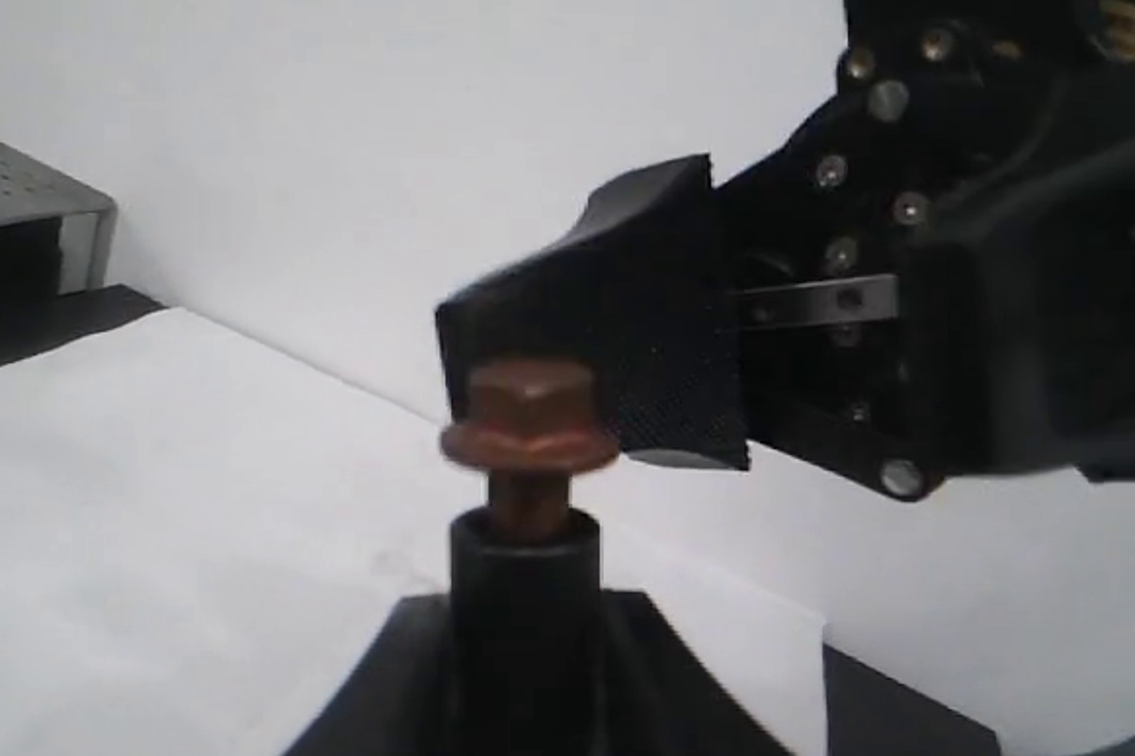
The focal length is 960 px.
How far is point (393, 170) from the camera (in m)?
0.720
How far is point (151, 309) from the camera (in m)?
0.809
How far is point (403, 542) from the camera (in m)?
0.626
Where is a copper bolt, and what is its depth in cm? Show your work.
Position in the image: (534, 436)
Endpoints: (486, 366), (570, 491)
Size in the image = √((570 − 486)² + (491 − 366)²) = 151 px
True size ≈ 1.7 cm
Depth = focal length × true size / size in the image = 960 × 1.7 / 151 = 10.8 cm
